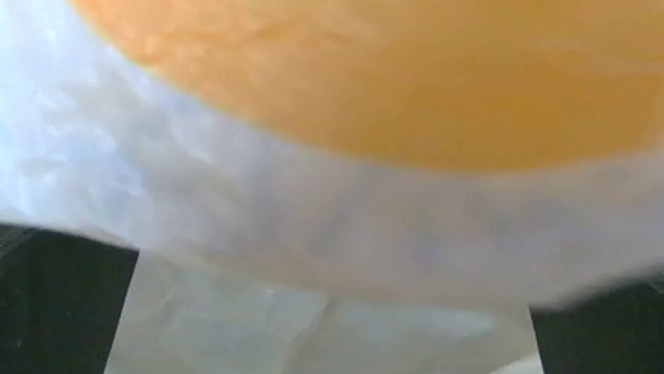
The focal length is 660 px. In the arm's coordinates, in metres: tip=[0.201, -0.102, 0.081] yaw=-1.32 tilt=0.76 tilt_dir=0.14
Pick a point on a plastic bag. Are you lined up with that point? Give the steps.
Plastic bag: at (456, 18)
Spot straight below the gripper: (320, 148)
Offset right in the image ≈ 0.039 m
Offset up in the image ≈ 0.035 m
Image right, in the arm's axes = (cos(yaw), sin(yaw)) = (cos(-1.32), sin(-1.32)) = (0.248, -0.969)
Image up, in the arm's axes = (-sin(yaw), cos(yaw)) = (0.969, 0.248)
Move = offset right × image right + offset up × image up = 0.039 × (0.248, -0.969) + 0.035 × (0.969, 0.248) = (0.044, -0.029) m
Goal = tip + move = (0.201, -0.102) + (0.044, -0.029) = (0.245, -0.131) m
Distance to move = √(0.044² + (-0.029)²) = 0.053 m
Lined up (within 0.02 m)? 0.053 ≥ 0.02, so no
